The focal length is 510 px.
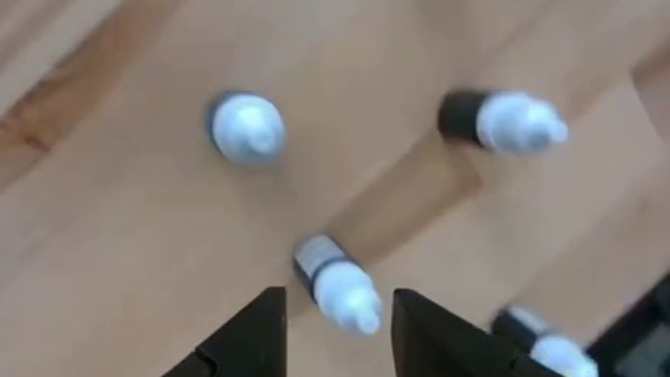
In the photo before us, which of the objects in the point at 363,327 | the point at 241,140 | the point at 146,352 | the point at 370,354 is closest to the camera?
the point at 241,140

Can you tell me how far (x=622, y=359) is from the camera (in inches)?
9.21

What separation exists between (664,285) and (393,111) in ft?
0.516

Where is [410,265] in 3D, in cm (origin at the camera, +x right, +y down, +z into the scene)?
(3.0, 3.0, 20.1)

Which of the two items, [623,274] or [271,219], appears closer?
[271,219]

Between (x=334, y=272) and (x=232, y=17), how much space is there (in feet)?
0.276

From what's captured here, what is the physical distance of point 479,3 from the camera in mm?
183

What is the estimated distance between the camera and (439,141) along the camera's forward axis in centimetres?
19.1

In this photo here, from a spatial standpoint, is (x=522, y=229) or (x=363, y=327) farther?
(x=522, y=229)

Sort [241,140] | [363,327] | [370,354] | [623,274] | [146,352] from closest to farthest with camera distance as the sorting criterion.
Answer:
1. [241,140]
2. [363,327]
3. [146,352]
4. [370,354]
5. [623,274]

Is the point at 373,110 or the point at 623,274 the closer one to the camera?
the point at 373,110

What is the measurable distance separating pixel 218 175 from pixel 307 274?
0.044m

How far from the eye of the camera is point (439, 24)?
0.180 meters

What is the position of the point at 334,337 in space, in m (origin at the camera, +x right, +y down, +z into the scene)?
(-0.001, 0.059, 0.197)

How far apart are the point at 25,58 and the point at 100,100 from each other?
23 mm

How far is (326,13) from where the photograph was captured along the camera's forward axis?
16.7 centimetres

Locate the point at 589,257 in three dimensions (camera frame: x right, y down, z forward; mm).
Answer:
(112, 31, 229)

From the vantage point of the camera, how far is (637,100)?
0.707 ft

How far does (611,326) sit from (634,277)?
2.4cm

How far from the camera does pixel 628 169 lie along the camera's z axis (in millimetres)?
223

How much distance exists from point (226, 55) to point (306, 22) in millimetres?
28

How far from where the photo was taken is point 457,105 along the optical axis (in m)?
0.176

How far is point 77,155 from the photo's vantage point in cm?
15.2
